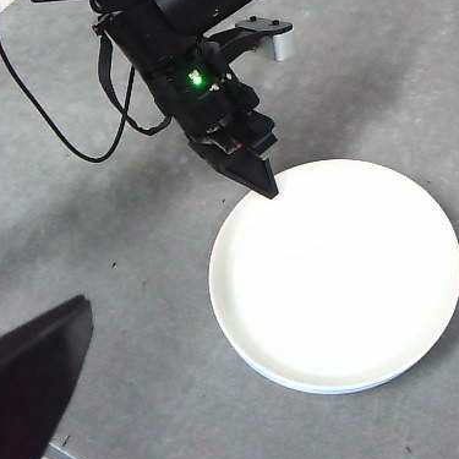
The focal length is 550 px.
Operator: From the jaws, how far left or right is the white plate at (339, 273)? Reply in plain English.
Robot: Something like 4.0 cm right.
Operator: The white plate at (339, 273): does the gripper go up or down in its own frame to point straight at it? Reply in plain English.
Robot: Shift down.
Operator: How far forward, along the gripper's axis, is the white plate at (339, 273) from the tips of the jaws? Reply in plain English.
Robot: I'd say 31.2 cm.
